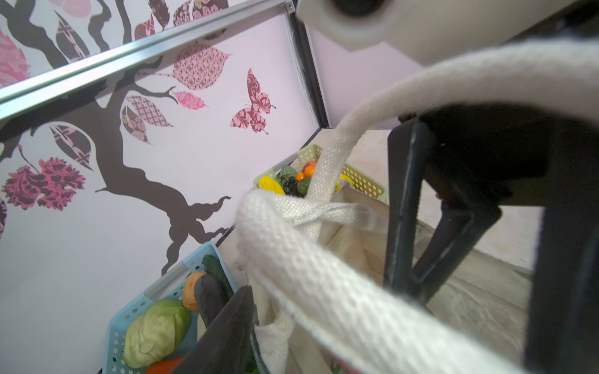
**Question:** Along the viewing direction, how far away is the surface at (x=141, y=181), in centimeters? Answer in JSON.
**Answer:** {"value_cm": 44.7}

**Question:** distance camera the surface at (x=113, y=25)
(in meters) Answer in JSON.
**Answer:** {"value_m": 0.375}

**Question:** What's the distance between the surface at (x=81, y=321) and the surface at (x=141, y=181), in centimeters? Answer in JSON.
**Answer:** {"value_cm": 26.2}

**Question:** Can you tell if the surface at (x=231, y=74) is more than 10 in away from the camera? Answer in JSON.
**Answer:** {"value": true}

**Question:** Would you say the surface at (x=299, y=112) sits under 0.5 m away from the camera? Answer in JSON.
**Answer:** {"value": false}

